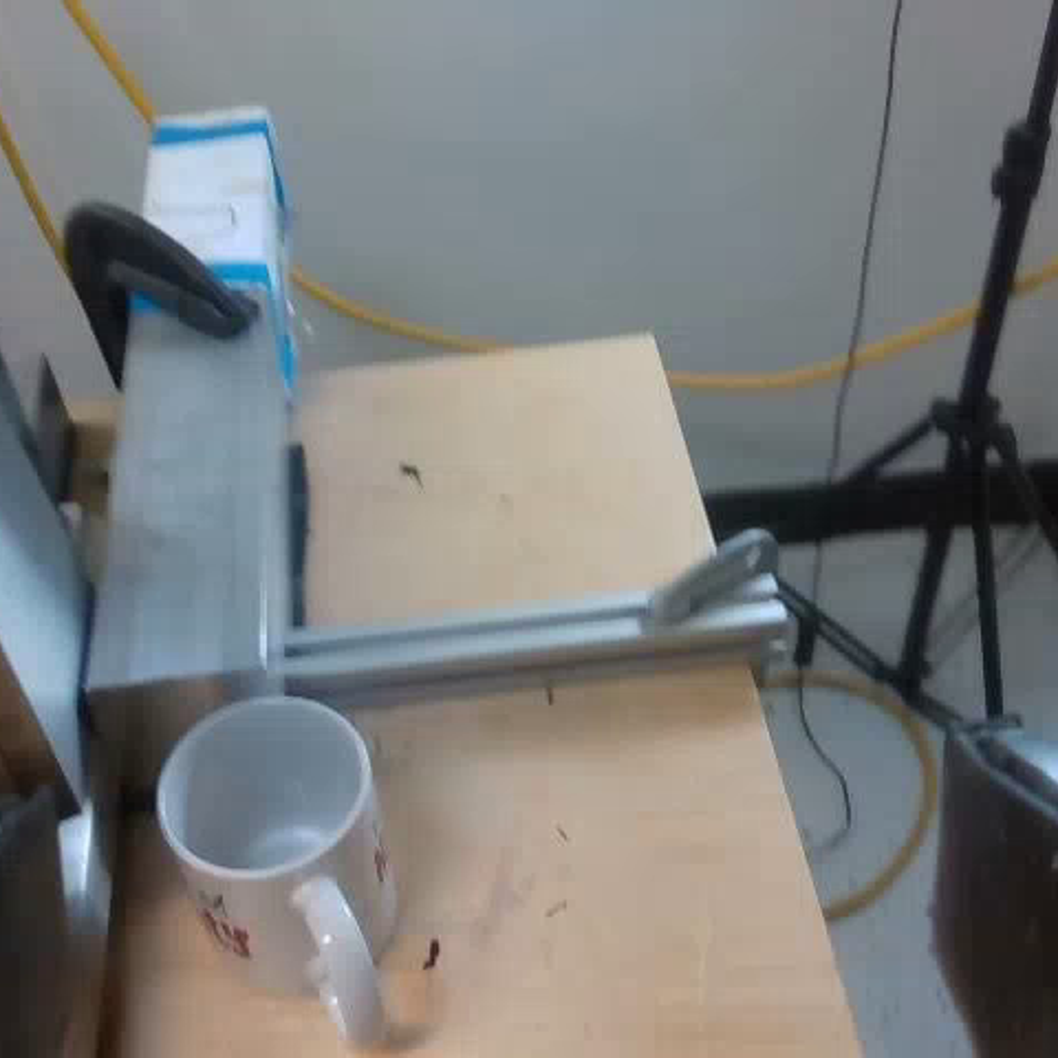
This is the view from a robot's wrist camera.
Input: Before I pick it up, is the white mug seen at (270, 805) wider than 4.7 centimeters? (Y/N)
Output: Y
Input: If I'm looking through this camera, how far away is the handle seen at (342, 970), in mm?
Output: 480 millimeters from the camera.
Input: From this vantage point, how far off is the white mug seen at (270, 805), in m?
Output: 0.567 meters or so.
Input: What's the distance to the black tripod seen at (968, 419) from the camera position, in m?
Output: 1.264 meters or so.
